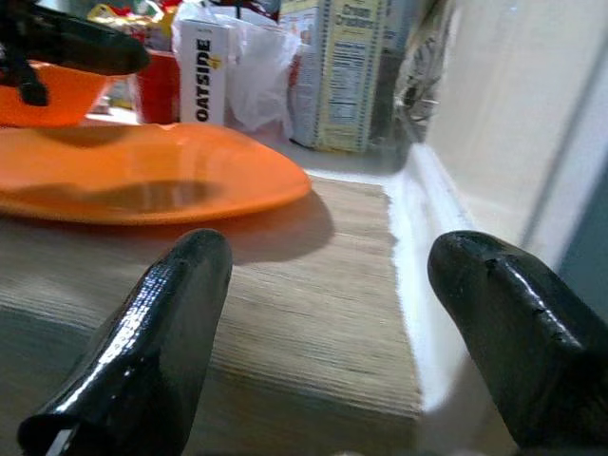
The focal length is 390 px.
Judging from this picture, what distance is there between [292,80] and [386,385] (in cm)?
38.2

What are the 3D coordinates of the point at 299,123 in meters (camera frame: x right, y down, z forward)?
(-0.006, -0.117, 0.441)

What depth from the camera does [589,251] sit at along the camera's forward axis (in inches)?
3.15

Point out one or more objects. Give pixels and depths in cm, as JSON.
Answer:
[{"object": "wooden counter", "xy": [313, 313], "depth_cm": 14.1}]

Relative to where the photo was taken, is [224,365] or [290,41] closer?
[224,365]

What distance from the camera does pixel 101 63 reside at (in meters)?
0.252

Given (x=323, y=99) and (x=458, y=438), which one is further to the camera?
(x=323, y=99)

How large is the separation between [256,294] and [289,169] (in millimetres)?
153

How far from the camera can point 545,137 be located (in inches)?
3.85

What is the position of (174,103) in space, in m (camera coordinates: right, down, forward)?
(-0.155, -0.144, 0.454)

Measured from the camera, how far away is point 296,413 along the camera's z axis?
0.360ft

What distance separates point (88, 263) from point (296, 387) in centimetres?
10.0

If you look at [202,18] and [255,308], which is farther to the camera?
[202,18]

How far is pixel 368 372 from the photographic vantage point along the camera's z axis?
0.380ft

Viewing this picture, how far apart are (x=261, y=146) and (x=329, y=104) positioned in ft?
0.397

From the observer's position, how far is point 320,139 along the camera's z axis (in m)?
0.429

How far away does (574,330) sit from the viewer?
60 millimetres

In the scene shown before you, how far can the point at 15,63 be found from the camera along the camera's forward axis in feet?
0.682
